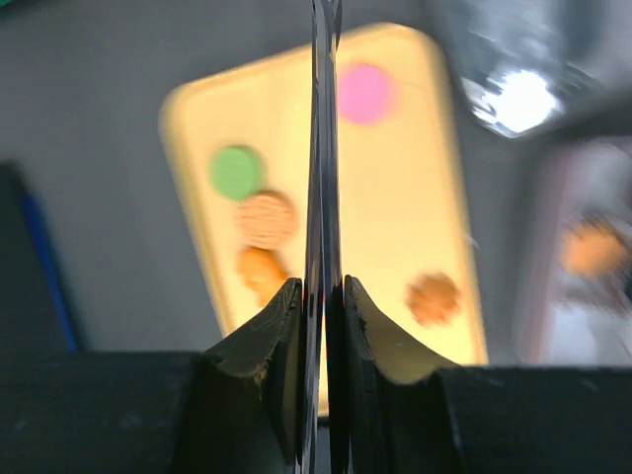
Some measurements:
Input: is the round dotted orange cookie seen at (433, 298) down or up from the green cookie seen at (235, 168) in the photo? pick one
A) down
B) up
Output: A) down
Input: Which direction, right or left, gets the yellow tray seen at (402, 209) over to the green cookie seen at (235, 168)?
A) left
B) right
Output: A) left
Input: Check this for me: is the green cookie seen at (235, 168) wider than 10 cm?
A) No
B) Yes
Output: A) No
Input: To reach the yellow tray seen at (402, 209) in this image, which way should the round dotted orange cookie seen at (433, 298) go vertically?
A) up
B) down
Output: A) up
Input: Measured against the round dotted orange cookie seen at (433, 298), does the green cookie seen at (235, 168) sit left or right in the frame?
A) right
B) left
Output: B) left
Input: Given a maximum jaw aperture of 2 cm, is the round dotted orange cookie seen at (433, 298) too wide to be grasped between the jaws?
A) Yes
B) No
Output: A) Yes
